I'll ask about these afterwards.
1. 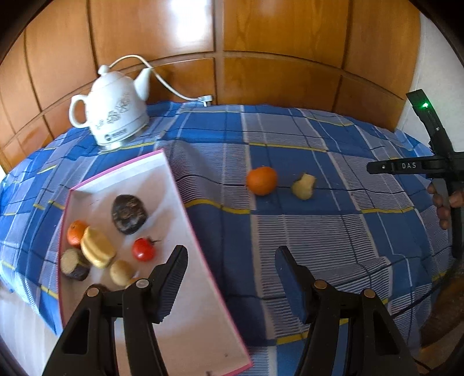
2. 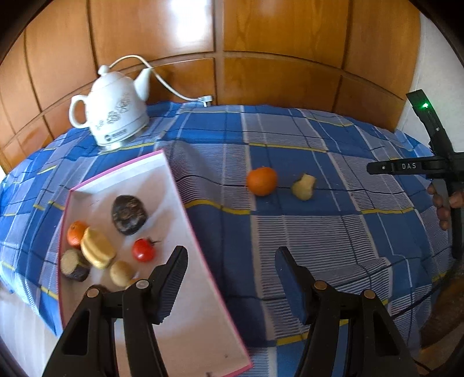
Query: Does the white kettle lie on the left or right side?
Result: left
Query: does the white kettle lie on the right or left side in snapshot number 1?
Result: left
